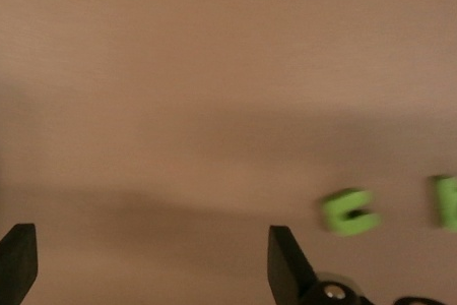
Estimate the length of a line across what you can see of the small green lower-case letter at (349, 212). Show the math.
Actual size ≈ 2.5 cm
Edge pixels: (342, 191), (357, 233)
Size in the image = √((357 − 342)² + (233 − 191)²) = 45 px
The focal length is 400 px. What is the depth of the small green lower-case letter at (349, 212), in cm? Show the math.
Distance = focal length × actual size / size in the image = 400 × 2.5 / 45 = 22.2 cm
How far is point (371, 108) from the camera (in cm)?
23.4
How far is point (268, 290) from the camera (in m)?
0.237
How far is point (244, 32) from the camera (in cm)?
23.3
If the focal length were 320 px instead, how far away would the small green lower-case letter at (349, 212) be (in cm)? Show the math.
Distance = focal length × actual size / size in the image = 320 × 2.5 / 45 = 17.8 cm
